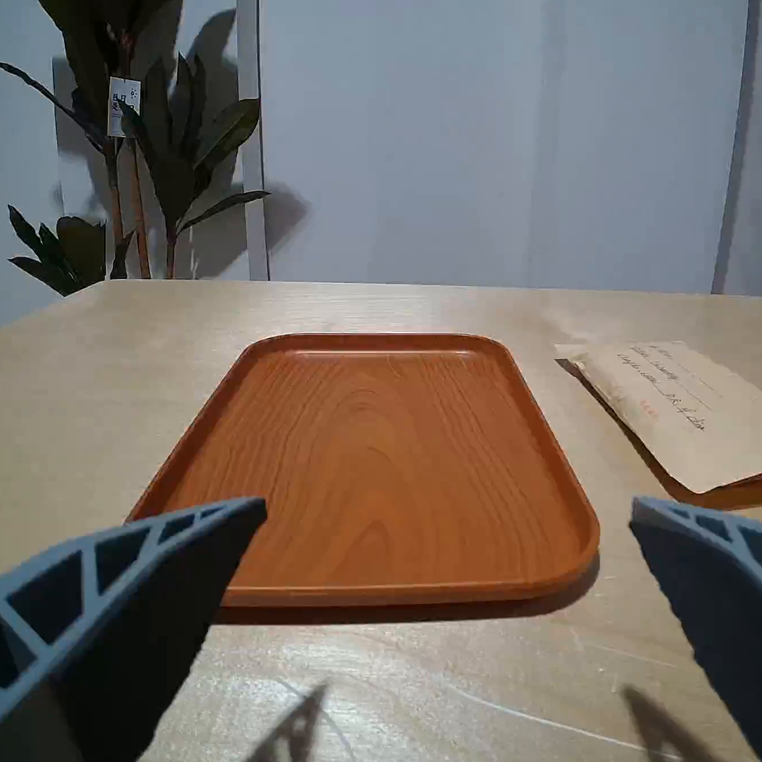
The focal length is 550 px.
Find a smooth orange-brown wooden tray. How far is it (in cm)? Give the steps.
Location: (404, 457)
Edges: (158, 472), (569, 467)
Size in pixels = sqrt((569 - 158)**2 + (472 - 467)**2) = 411 px
True size ~ 17.3 cm
Distance from the camera = focal length * true size / size in pixels = 550 * 17.3 / 411 = 23.2 cm
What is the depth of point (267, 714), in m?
0.135
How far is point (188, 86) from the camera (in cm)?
120.4
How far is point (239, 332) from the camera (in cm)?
41.8
